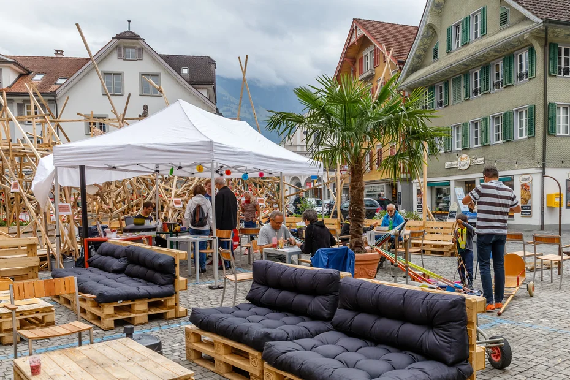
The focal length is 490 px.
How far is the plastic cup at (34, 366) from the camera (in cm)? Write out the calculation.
Edge pixels: (34, 355), (37, 375)
True span: about 15.2 cm
Apparent span = sqrt((37 - 34)^2 + (375 - 355)^2) = 20 px
Depth = focal length * true span / apparent span = 490 * 15.2 / 20 = 372.4 cm
